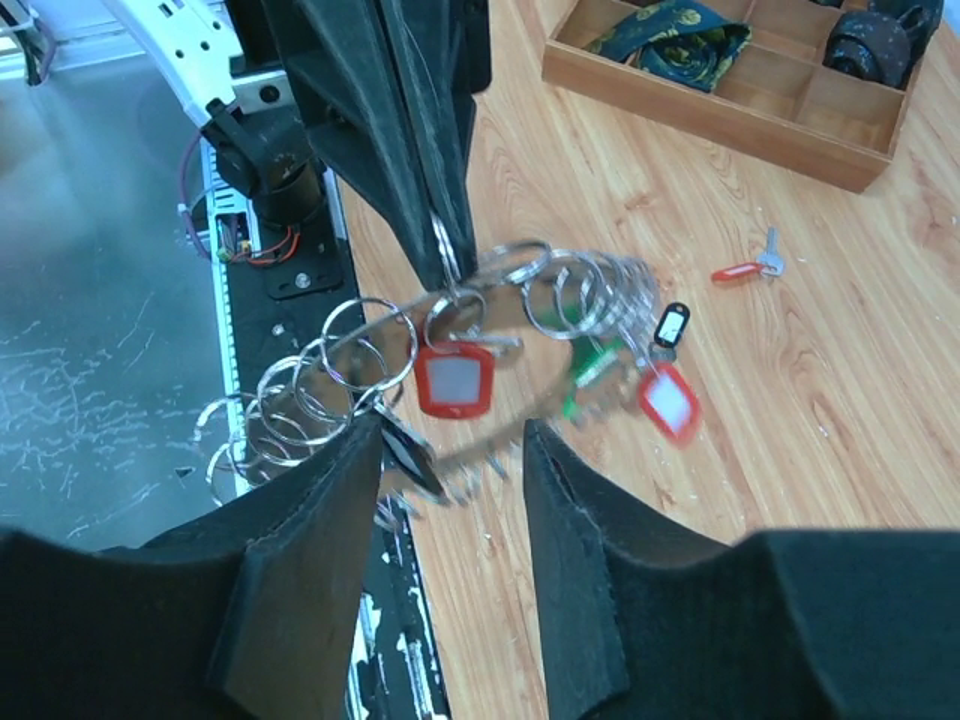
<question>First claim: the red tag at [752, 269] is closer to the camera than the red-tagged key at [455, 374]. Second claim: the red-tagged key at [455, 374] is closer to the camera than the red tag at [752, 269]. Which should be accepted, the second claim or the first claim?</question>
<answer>the second claim</answer>
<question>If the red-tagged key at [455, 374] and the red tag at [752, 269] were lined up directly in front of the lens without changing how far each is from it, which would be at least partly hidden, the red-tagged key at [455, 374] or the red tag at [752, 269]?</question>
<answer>the red tag</answer>
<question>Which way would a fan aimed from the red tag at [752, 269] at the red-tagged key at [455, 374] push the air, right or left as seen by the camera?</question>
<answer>left</answer>
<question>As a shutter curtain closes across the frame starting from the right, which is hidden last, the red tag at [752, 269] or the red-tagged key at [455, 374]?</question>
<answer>the red-tagged key</answer>
